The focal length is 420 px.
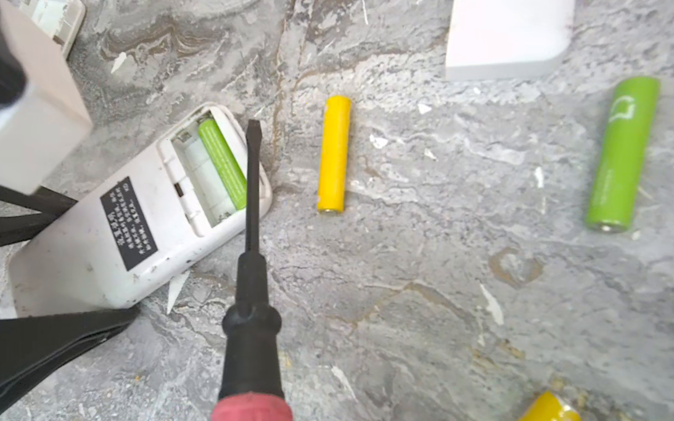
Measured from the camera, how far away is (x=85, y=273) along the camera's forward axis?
0.16 metres

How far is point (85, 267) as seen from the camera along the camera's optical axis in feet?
0.54

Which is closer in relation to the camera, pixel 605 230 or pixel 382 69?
pixel 605 230

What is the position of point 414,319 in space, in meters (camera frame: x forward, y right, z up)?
(0.150, 0.025, -0.036)

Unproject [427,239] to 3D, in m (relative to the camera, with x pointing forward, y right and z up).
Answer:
(0.157, 0.030, -0.010)

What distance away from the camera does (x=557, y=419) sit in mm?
125

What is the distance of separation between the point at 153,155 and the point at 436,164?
11.5 centimetres

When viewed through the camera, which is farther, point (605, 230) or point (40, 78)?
point (605, 230)

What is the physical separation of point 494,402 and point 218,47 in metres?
0.18

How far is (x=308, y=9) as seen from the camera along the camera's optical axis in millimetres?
197

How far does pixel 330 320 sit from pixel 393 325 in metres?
0.02

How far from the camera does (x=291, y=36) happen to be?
0.20 metres

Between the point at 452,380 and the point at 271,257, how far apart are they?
0.08 metres

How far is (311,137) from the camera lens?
179 mm

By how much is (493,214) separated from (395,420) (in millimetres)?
73

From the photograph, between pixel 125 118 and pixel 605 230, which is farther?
pixel 125 118

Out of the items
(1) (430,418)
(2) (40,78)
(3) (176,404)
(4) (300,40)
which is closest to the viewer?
(2) (40,78)

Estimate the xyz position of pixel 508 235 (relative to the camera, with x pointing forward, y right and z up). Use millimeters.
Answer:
(151, 54, -9)

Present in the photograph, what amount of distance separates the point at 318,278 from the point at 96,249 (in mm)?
98

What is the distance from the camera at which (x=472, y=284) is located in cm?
14.9

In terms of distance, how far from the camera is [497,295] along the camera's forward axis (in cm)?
14.7

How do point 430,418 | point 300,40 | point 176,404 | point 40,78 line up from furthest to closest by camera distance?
point 300,40 > point 176,404 > point 430,418 > point 40,78

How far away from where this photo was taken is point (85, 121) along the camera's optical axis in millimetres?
92
